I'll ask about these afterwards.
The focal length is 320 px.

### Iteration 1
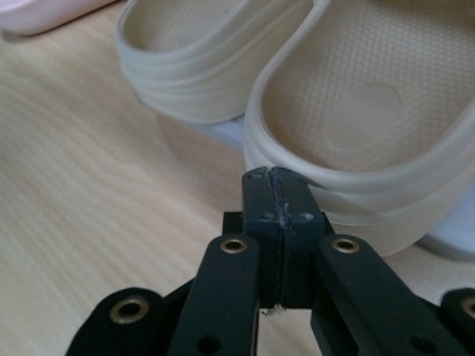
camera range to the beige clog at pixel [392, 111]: 133 mm
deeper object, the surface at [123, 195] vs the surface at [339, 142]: The surface at [123, 195]
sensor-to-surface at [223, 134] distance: 184 mm

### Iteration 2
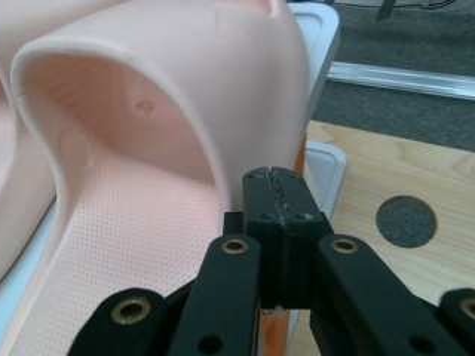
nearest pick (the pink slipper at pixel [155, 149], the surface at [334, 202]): The pink slipper at pixel [155, 149]
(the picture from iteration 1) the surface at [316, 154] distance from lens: 130 mm
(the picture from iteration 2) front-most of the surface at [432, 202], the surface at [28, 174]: The surface at [28, 174]
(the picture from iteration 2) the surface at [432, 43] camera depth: 1142 mm
